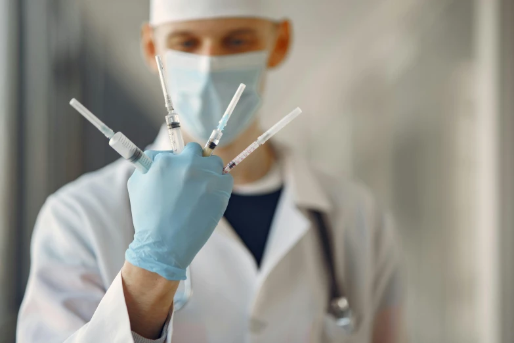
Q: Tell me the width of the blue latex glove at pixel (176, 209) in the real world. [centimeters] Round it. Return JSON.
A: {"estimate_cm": 9}
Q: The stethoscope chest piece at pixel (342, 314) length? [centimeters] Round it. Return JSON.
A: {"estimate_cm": 5}
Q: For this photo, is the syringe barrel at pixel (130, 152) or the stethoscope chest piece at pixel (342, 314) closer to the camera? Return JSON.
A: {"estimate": "syringe barrel"}
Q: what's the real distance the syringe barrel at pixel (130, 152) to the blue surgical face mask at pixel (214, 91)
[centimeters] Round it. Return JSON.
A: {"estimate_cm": 20}
